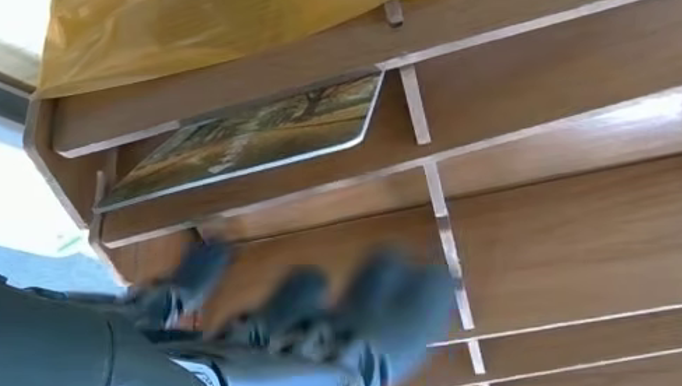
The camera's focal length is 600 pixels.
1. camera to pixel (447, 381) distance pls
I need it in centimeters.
22.7 cm
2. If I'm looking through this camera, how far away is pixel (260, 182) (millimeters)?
170 mm
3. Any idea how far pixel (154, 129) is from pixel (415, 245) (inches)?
4.3 in
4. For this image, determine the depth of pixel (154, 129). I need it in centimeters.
15.6 cm
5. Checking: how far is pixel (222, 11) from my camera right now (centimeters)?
16.7 cm
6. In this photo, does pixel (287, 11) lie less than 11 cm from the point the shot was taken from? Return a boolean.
false
